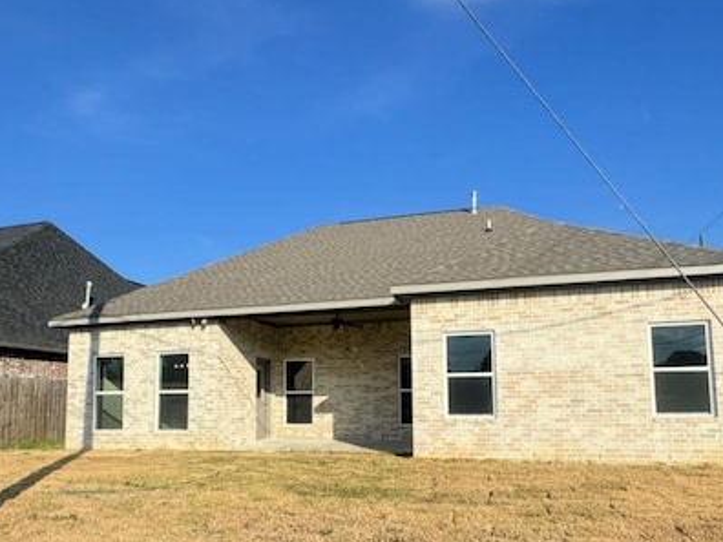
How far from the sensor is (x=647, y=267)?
1179 cm

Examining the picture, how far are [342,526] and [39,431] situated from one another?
13.1 meters

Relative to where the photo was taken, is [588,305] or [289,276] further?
[289,276]

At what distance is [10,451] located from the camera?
15.3 m

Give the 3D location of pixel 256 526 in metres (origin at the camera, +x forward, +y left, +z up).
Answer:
(6.75, 0.96, -2.33)

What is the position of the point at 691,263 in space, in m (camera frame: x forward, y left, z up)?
(11.75, -5.03, 0.12)

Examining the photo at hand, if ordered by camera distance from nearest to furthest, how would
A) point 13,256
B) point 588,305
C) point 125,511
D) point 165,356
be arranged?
1. point 125,511
2. point 588,305
3. point 165,356
4. point 13,256

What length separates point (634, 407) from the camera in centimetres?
1184

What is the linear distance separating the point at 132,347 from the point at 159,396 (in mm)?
1280

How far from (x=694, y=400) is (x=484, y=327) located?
3.31 m

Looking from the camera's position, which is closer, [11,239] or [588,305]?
[588,305]

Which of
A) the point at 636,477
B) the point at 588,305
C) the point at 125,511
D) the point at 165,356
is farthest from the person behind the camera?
the point at 165,356

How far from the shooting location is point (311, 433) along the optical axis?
1718 cm

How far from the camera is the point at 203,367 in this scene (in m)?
15.3

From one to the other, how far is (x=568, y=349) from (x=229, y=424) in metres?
7.01

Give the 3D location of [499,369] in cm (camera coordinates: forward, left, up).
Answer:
(1258, -228, -164)

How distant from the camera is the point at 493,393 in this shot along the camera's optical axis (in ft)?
41.3

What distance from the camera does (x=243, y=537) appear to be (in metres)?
6.29

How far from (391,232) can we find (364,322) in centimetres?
312

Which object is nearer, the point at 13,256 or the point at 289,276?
the point at 289,276

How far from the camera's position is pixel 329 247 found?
18639 mm

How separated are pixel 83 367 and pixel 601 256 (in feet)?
36.3

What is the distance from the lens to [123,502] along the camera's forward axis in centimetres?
808
